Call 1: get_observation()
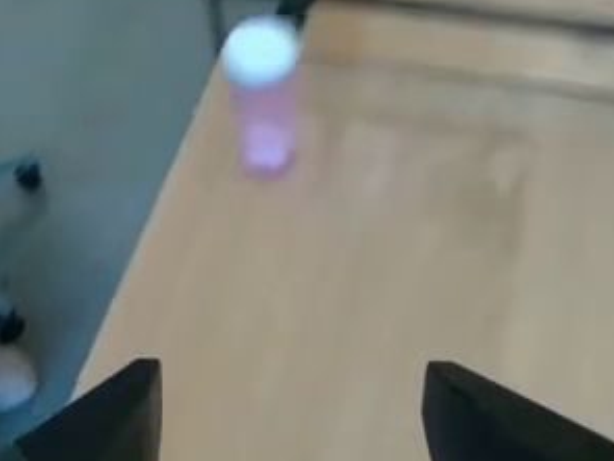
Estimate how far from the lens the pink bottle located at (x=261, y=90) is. ~24.8 centimeters
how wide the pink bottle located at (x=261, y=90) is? ~2.4 centimeters
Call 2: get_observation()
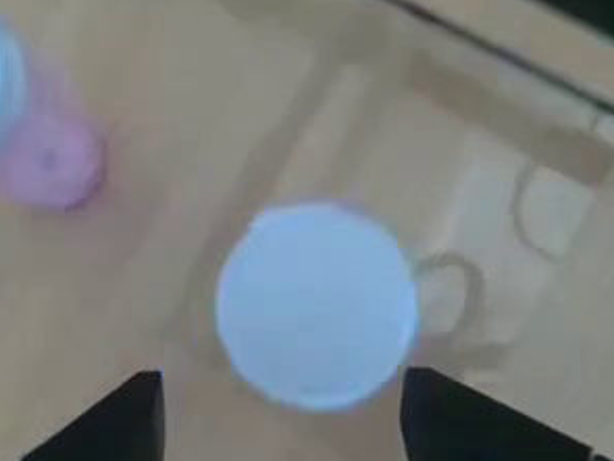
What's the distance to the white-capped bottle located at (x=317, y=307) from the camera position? ~8.4 centimeters
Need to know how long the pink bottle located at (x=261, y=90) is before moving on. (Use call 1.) ~6.5 centimeters
